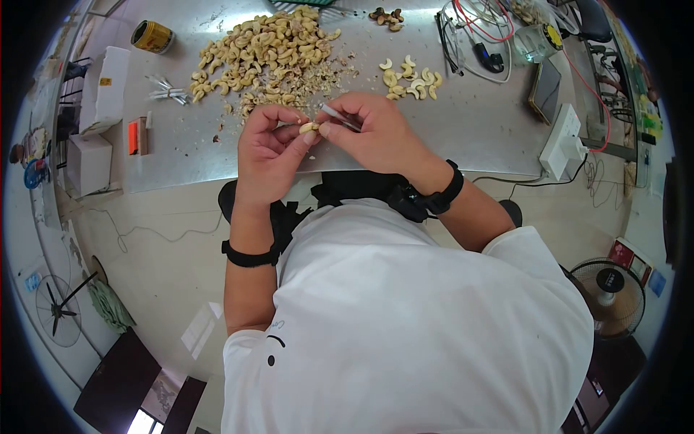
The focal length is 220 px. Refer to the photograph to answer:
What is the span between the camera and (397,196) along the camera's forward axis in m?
0.32

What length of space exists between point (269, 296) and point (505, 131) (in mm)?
506

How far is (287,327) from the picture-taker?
0.710 feet

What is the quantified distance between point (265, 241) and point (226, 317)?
0.15m

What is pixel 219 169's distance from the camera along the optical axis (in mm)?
350

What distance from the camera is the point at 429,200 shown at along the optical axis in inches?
10.96

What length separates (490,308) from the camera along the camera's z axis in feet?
0.50

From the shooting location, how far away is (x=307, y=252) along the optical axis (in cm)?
30.9

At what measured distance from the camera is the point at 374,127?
0.22 m

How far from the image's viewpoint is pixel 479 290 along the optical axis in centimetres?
17.4

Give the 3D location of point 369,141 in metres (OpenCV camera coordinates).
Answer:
(0.029, -0.078, 0.228)

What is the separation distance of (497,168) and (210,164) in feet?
1.76

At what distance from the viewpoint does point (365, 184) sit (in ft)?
1.47

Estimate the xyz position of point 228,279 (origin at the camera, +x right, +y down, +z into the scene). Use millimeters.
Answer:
(-178, 101, 302)

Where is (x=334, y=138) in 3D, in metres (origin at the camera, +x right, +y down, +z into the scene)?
(-0.010, -0.087, 0.245)
